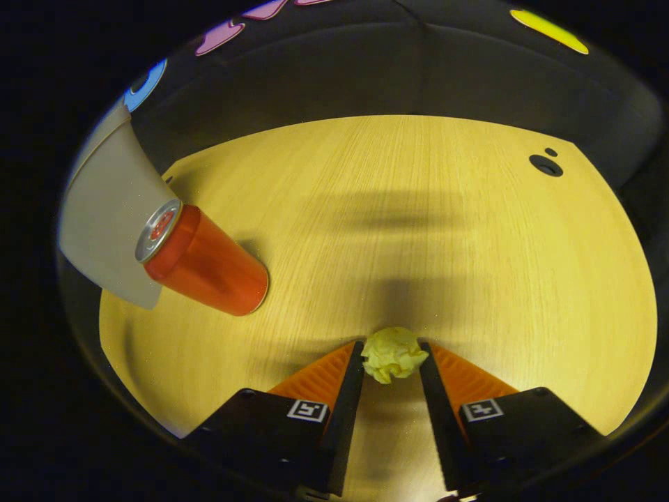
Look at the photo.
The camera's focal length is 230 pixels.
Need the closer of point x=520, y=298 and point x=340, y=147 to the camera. That's point x=520, y=298.
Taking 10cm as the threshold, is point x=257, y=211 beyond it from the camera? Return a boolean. true
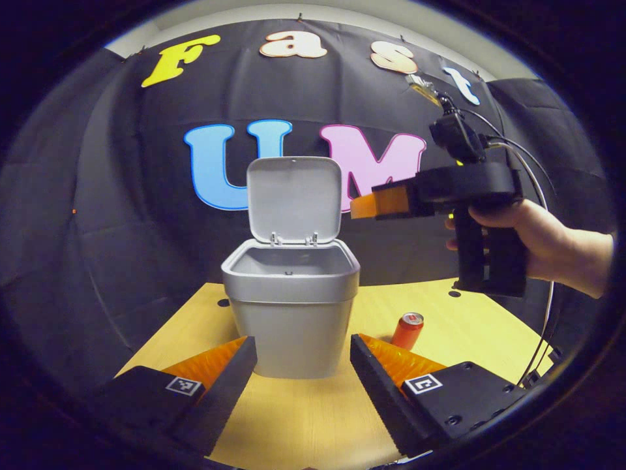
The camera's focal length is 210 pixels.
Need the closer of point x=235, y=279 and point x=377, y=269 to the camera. That's point x=235, y=279.
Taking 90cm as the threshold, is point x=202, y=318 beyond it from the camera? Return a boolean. false
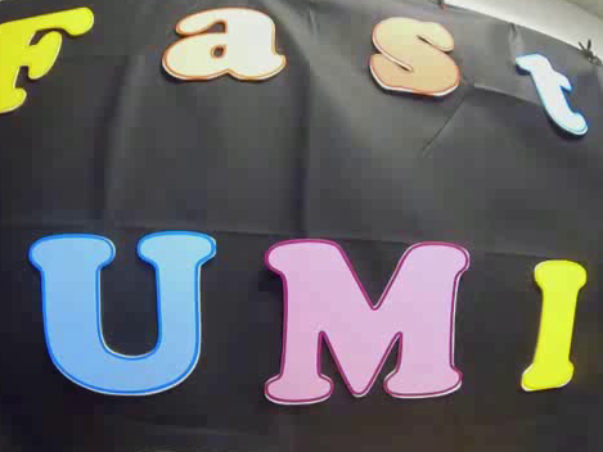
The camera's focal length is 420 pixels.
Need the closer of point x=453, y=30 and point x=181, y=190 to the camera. That's point x=181, y=190.
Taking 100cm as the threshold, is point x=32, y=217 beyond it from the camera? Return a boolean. false
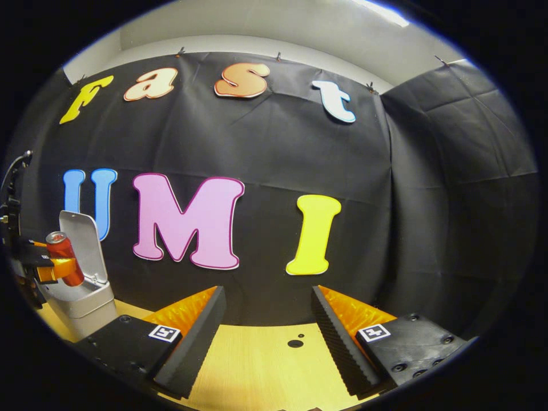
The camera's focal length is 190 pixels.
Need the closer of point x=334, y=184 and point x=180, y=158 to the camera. That's point x=180, y=158.
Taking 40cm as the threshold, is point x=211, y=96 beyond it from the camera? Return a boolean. true
